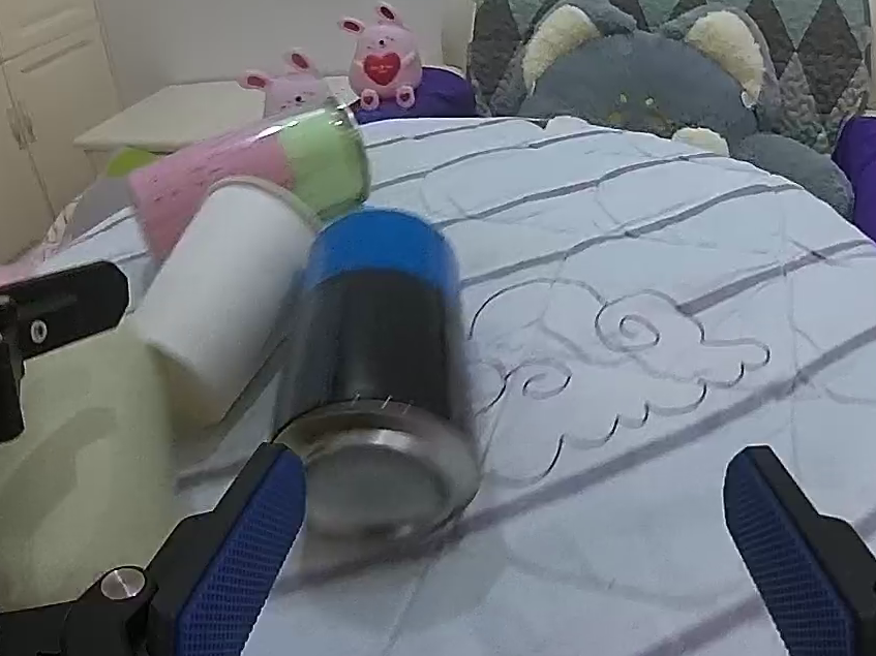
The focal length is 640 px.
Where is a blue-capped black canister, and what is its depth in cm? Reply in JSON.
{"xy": [370, 402], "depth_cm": 16.3}
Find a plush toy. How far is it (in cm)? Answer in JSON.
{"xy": [388, 57], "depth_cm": 90.4}
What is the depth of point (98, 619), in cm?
6.0
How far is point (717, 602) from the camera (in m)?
0.161
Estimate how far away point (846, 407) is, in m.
0.216
